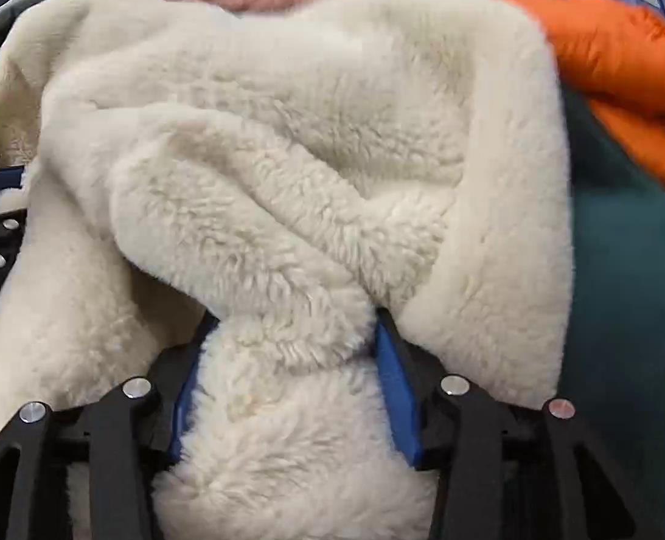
In this picture, how far from the camera is the spot at (536, 16)? -> 16.9 centimetres
Of the spot at (52, 194) and the spot at (142, 519), which has the smaller depth? -> The spot at (142, 519)
Estimate how far from the lens the spot at (356, 489) is. -> 7.2 centimetres
Along the viewing direction, how far away is the spot at (37, 275)? -> 9.2 centimetres
